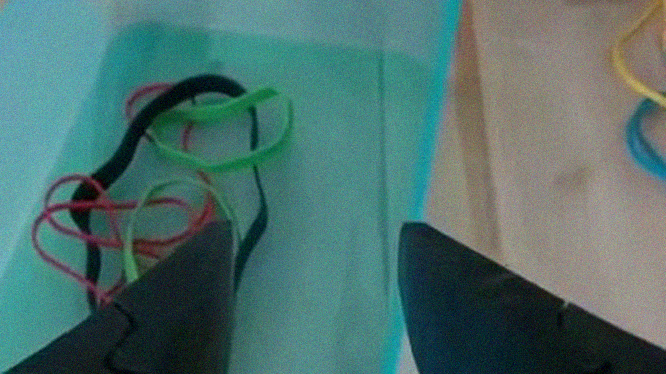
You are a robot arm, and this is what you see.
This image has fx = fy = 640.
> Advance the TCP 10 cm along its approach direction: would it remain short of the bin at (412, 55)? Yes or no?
Yes
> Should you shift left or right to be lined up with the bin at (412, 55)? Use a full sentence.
The side of the gripper that the bin at (412, 55) is on is the right.
